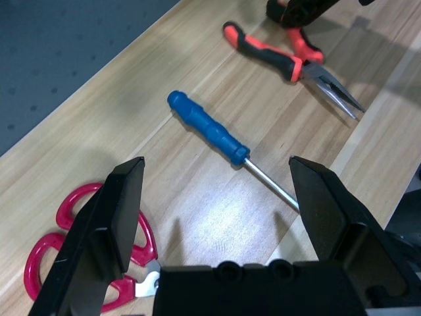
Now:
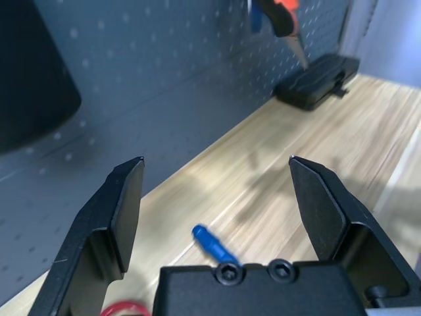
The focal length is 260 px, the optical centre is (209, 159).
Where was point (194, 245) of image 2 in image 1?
[173, 116]
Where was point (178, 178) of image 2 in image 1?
[148, 39]
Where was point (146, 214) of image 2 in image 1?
[111, 85]
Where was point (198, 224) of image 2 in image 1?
[176, 90]
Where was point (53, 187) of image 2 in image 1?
out of view
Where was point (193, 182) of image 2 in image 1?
[168, 43]
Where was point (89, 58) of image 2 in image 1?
out of view
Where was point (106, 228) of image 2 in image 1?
on the gripper
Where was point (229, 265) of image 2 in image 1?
on the gripper
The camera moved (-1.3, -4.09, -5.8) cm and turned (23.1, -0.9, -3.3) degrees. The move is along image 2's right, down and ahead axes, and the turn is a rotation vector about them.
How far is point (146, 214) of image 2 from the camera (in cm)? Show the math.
Match in image 1: (111, 85)
Lens distortion: small
Corrected for the turn = (111, 85) rotated by (-23.1, 0.9, 3.3) degrees = (120, 187)
Shift in y = 187 - 214 = -27 px
Pixels from centre = 187 - 159 = 28 px
Depth = (focal length * move down - pixels from centre * move ahead) / shift = (260 * (-4.09) - 28 * (-5.8)) / (-27) = (-1063.4 - (-162.4)) / (-27) = -901 / (-27) = 33.4 cm
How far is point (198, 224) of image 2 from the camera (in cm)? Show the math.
Match in image 1: (176, 90)
Lens distortion: small
Corrected for the turn = (176, 90) rotated by (-23.1, 0.9, 3.3) degrees = (182, 195)
Shift in y = 195 - 224 = -29 px
Pixels from centre = 195 - 159 = 36 px
Depth = (focal length * move down - pixels from centre * move ahead) / shift = (260 * (-4.09) - 36 * (-5.8)) / (-29) = (-1063.4 - (-208.8)) / (-29) = -854.6 / (-29) = 29.5 cm
